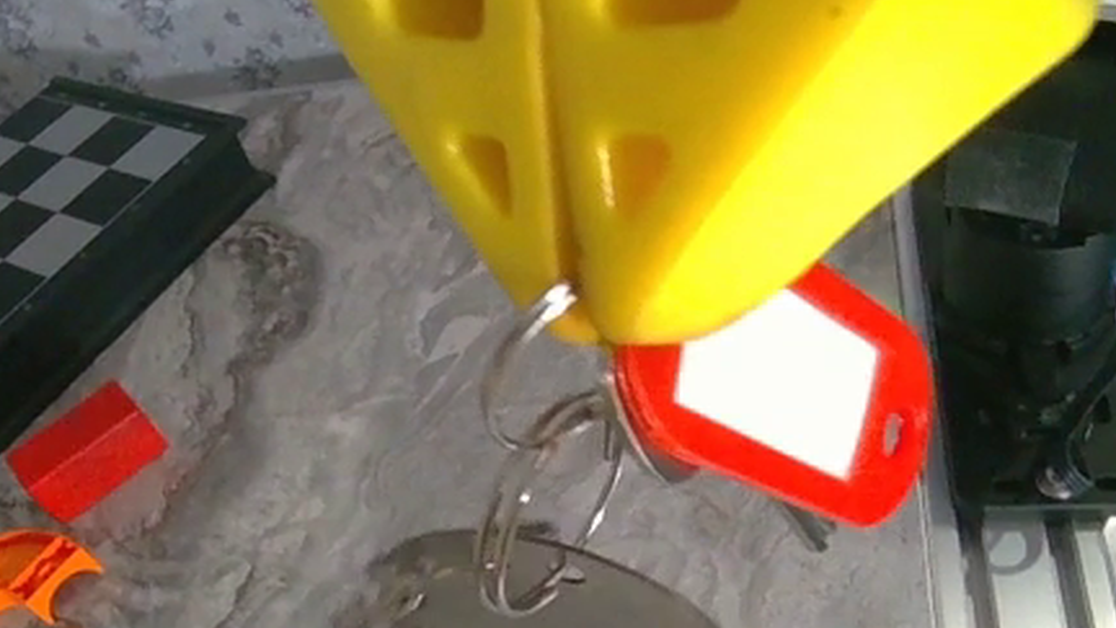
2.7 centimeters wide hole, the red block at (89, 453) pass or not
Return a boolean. false
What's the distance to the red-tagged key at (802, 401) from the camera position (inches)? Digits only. 3.7
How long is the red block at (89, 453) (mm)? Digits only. 58
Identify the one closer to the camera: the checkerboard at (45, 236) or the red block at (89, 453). red block
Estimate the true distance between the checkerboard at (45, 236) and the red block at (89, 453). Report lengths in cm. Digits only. 15.9
